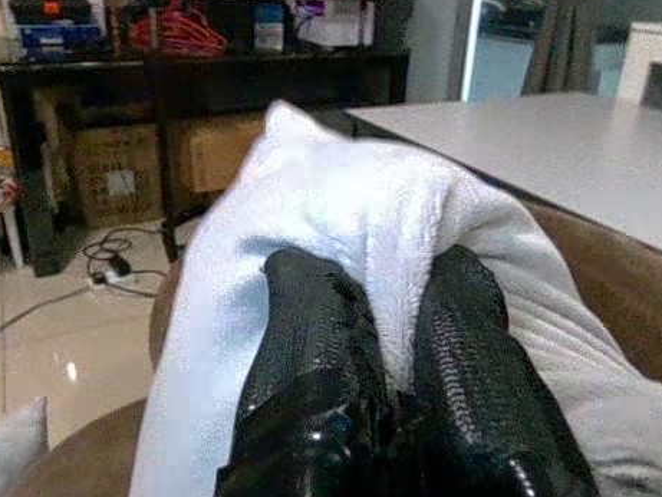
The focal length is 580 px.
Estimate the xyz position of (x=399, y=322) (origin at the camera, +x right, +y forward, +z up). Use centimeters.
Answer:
(0.9, 7.6, -0.9)

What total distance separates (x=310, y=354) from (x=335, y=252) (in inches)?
0.99

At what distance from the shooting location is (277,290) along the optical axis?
0.082 meters

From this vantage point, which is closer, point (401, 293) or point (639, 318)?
point (401, 293)

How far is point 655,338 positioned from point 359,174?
486 mm

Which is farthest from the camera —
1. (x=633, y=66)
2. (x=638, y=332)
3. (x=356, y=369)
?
(x=633, y=66)

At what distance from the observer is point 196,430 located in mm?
105

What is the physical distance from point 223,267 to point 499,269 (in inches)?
2.00

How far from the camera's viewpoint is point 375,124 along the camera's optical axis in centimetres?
101.8

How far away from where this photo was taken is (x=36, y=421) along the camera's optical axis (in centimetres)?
86.9

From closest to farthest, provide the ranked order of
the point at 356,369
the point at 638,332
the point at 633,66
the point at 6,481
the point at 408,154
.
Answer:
1. the point at 356,369
2. the point at 408,154
3. the point at 638,332
4. the point at 6,481
5. the point at 633,66

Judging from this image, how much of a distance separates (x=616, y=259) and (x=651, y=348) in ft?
0.354

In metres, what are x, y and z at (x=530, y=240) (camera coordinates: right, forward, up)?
(0.038, 0.112, 0.002)

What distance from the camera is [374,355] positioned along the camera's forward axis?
0.225ft

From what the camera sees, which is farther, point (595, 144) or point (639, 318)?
point (595, 144)

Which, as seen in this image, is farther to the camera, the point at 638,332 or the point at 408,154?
the point at 638,332

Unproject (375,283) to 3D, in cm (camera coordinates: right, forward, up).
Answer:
(0.6, 8.1, -0.5)

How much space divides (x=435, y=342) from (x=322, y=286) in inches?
0.67

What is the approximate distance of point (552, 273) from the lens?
11.5cm

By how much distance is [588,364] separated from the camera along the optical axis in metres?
0.096

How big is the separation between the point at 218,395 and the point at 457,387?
0.052m

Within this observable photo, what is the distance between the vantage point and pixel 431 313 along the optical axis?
0.074 metres

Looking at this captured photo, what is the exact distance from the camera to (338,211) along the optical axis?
0.094 m
